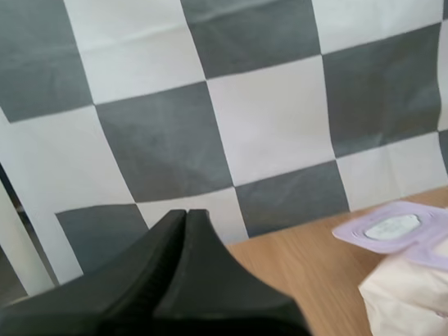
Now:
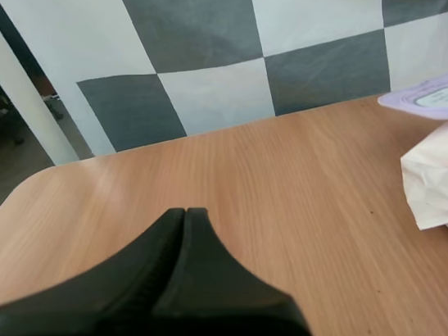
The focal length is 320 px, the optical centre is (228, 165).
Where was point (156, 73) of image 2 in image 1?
[135, 202]
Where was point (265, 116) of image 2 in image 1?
[240, 240]
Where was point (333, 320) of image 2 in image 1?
out of view
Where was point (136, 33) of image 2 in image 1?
[118, 168]
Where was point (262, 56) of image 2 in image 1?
[233, 185]
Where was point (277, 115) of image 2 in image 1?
[250, 237]
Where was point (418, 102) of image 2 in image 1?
[367, 233]
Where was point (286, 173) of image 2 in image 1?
hidden
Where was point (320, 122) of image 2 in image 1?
[289, 245]
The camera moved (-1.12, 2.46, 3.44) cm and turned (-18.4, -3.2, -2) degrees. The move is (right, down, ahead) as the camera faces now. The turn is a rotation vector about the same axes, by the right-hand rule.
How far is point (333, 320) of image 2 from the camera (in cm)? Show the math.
Match in image 1: out of view, so can't triangulate
Estimated depth ≈ 20.5 cm
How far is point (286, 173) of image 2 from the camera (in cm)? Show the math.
Match in image 1: hidden, so can't triangulate
Estimated depth ≈ 33.8 cm
